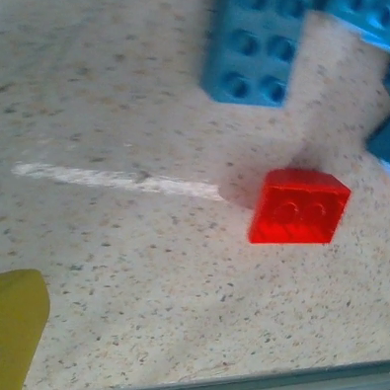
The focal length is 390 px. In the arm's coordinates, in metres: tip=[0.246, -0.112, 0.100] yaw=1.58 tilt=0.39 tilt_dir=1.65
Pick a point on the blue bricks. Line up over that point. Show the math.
Blue bricks: at (261, 15)
Going straight down, the gripper lands at: (159, 147)
Gap right in the picture: about 0.038 m
Gap up in the picture: about 0.057 m
Picture right, in the arm's axes = (cos(yaw), sin(yaw)) = (cos(1.58), sin(1.58)) = (-0.009, 1.000)
Picture up, in the arm's axes = (-sin(yaw), cos(yaw)) = (-1.000, -0.009)
Move = gap right * picture right + gap up * picture up = 0.038 * (-0.009, 1.000) + 0.057 * (-1.000, -0.009) = (-0.057, 0.037) m
New position = tip + move = (0.246, -0.112) + (-0.057, 0.037) = (0.189, -0.075) m
Distance to move = sqrt((-0.057)^2 + 0.037^2) = 0.068 m
Lined up to begin with (within 0.02 m)? 0.068 >= 0.02, so no
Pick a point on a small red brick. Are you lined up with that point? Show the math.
Small red brick: at (298, 205)
Going straight down, the gripper lands at: (159, 147)
Gap right in the picture: about 0.060 m
Gap up in the picture: about -0.031 m
Picture right, in the arm's axes = (cos(yaw), sin(yaw)) = (cos(1.58), sin(1.58)) = (-0.009, 1.000)
Picture up, in the arm's axes = (-sin(yaw), cos(yaw)) = (-1.000, -0.009)
Move = gap right * picture right + gap up * picture up = 0.060 * (-0.009, 1.000) + (-0.031) * (-1.000, -0.009) = (0.030, 0.060) m
New position = tip + move = (0.246, -0.112) + (0.030, 0.060) = (0.276, -0.052) m
Distance to move = sqrt(0.030^2 + 0.060^2) = 0.067 m
Lined up (within 0.02 m)? 0.067 >= 0.02, so no
